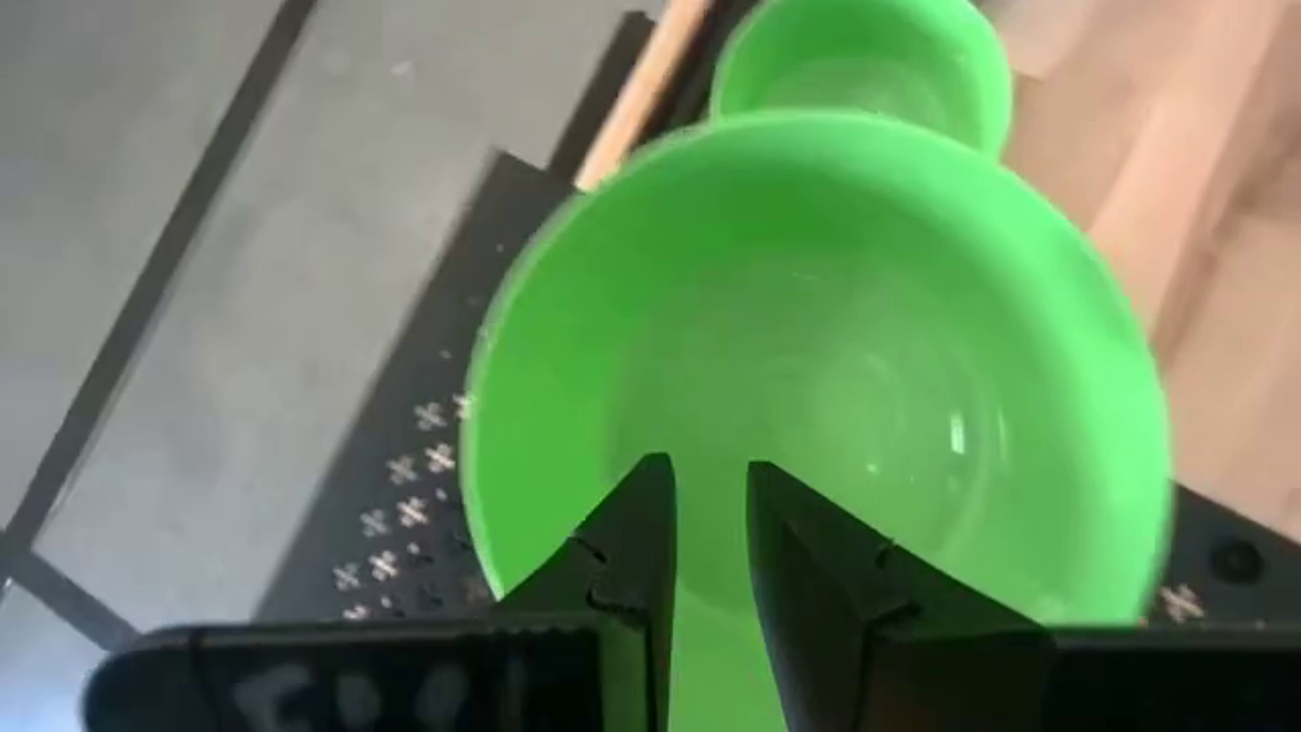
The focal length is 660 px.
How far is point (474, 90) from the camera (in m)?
1.26
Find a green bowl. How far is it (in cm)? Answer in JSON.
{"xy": [816, 301], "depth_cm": 14.4}
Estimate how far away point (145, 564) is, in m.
1.30
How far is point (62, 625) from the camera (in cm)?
131.4
